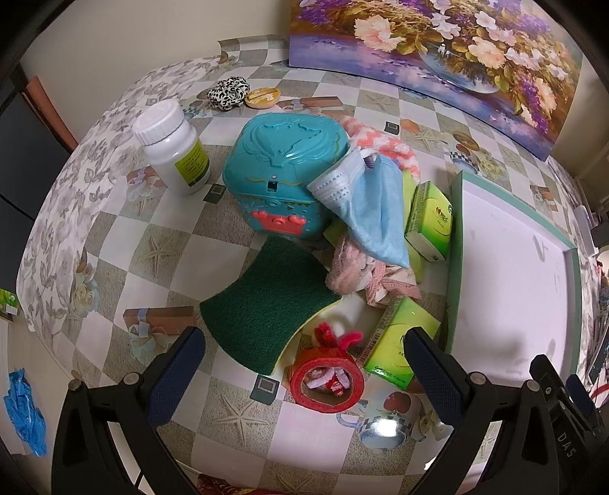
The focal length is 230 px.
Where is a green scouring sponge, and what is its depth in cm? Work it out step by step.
Location: (267, 301)
Endpoints: (223, 350), (315, 258)
Span in pixels = √((315 - 223)² + (350 - 258)²) = 130 px
True span ≈ 9.7 cm
Distance = focal length · true span / span in pixels = 230 · 9.7 / 130 = 17.2 cm
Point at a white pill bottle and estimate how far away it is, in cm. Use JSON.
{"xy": [174, 149], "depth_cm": 17.2}
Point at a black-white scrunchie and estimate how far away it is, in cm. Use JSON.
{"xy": [228, 93], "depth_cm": 25.4}
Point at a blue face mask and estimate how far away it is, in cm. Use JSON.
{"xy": [365, 204], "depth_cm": 12.3}
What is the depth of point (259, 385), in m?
0.174
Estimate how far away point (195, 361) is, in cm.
9.2
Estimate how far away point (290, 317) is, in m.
0.163
